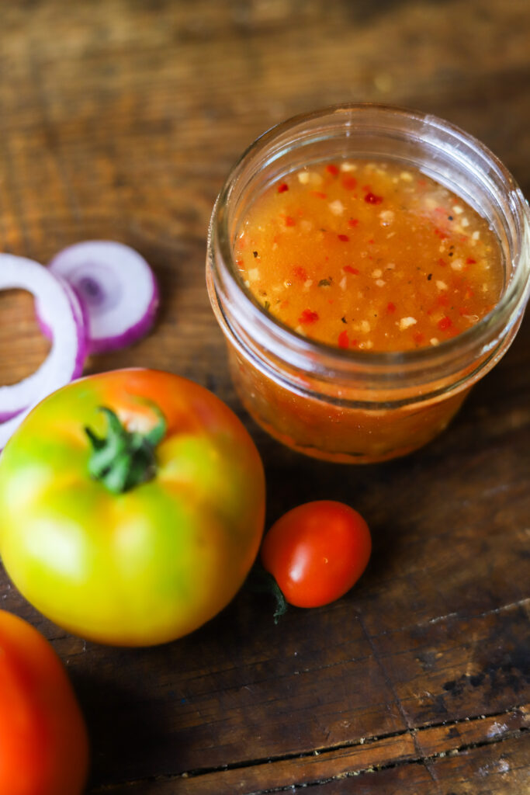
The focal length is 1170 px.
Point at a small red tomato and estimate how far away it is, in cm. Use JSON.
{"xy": [317, 552], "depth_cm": 27.7}
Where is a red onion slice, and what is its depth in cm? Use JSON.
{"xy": [109, 291], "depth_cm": 32.6}
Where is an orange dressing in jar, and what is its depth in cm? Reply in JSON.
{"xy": [368, 258], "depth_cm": 28.4}
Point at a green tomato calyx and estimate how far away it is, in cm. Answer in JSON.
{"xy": [124, 453], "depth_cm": 24.7}
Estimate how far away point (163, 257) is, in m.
0.334
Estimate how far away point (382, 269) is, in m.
0.283
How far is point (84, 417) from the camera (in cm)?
25.8
